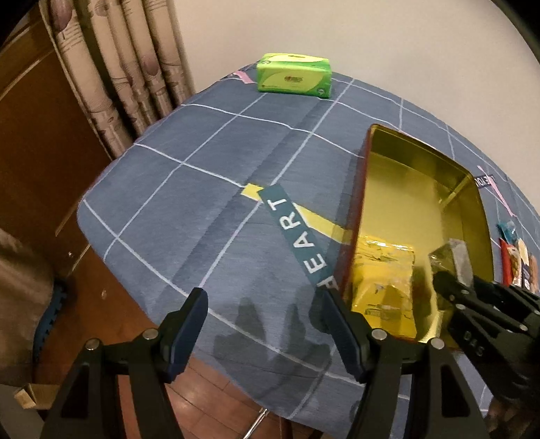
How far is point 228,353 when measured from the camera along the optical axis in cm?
14.9

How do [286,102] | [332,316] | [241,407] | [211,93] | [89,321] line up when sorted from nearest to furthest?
[332,316], [286,102], [211,93], [241,407], [89,321]

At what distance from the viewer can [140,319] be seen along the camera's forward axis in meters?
0.610

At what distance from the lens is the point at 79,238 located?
2.268 ft

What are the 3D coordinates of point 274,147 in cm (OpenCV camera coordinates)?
(0.6, -9.3, 26.7)

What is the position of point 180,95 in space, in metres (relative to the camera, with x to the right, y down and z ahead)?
(-0.343, -0.492, 0.686)

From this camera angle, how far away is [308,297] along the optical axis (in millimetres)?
174

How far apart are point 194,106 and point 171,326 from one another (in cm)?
37.7

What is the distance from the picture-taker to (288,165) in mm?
249

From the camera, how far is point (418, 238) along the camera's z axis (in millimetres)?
201

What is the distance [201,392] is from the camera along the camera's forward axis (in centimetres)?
49.0

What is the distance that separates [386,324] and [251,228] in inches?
5.98

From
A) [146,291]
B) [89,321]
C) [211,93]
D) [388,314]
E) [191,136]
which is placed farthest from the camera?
[89,321]

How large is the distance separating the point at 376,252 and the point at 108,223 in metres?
0.304

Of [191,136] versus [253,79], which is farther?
[253,79]

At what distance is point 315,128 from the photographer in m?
0.290

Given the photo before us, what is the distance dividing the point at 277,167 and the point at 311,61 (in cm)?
24.7

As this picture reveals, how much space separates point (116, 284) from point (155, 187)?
699mm

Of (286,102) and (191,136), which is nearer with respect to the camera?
(191,136)

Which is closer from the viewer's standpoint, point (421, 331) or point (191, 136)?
point (421, 331)

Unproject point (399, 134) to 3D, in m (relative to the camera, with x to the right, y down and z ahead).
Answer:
(0.165, -0.111, 0.223)

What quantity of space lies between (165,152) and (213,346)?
10.12 inches

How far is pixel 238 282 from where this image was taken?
0.179 m
